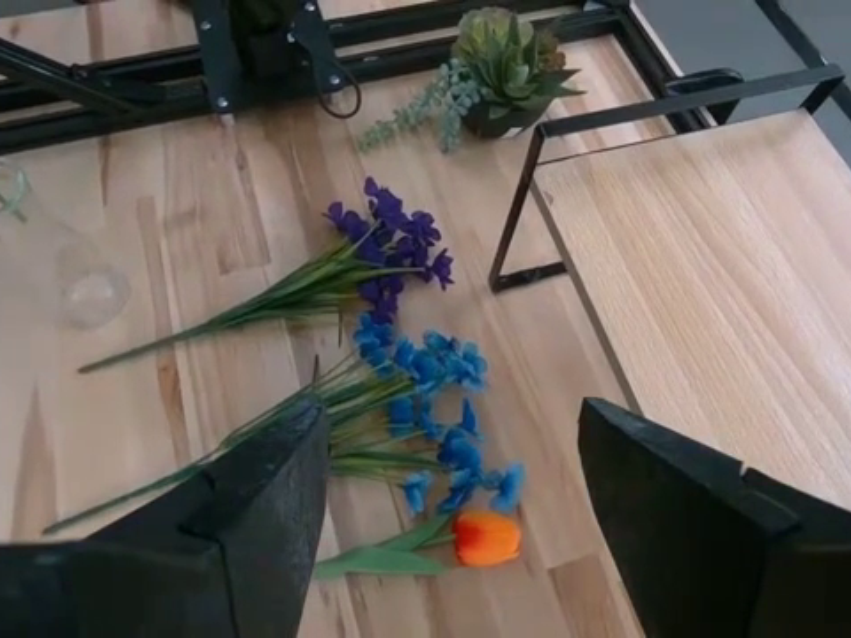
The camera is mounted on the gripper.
Input: What translation, sideways and vertical only, points the jaws at the orange flower? (Unit: centimetres)
Output: right 3.9 / down 20.4
Input: How far from the camera would you say the orange flower is? (Unit: centimetres) Number only.
Output: 36.9
